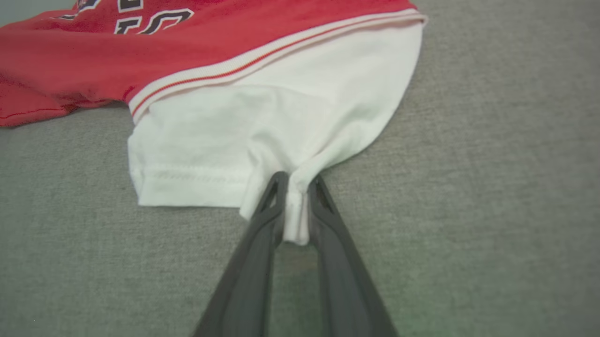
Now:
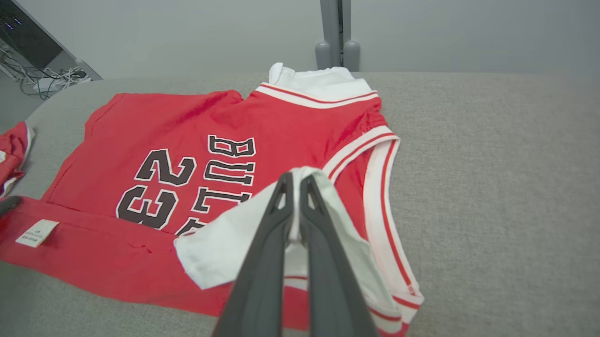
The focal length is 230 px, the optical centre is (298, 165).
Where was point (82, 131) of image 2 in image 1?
out of view
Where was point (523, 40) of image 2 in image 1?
out of view
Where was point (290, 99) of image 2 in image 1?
out of view
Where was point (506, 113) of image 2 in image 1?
out of view
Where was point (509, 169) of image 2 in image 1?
out of view
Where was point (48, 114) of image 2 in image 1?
out of view
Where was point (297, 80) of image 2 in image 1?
out of view
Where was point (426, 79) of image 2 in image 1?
out of view
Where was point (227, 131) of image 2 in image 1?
out of view
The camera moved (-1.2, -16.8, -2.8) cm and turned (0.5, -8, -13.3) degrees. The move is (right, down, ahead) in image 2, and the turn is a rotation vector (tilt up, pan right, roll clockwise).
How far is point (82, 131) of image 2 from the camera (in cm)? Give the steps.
Same point in image 1: out of view, so can't triangulate
Depth ≈ 35.6 cm
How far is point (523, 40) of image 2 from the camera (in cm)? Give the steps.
Same point in image 1: out of view, so can't triangulate
Depth ≈ 42.6 cm
